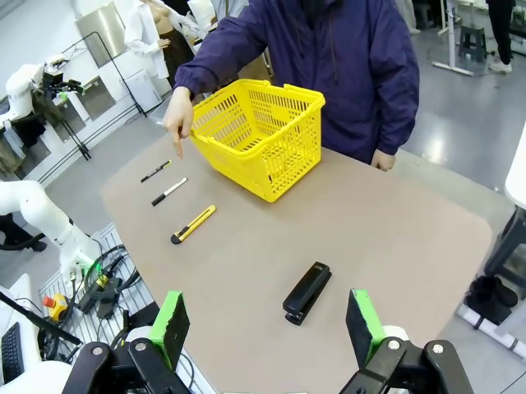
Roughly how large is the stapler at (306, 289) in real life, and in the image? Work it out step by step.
True span ~ 11.9 cm
Opposite edges: (287, 319), (324, 264)
Span in pixels = sqrt((324 - 287)**2 + (319 - 264)**2) = 66 px
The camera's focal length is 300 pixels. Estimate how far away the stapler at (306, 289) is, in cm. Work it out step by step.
Depth = focal length * true span / span in pixels = 300 * 11.9 / 66 = 54.1 cm
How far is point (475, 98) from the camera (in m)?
2.160
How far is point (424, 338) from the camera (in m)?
0.410
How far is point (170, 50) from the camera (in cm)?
205.9
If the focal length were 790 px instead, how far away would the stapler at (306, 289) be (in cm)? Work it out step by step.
Depth = focal length * true span / span in pixels = 790 * 11.9 / 66 = 142.4 cm
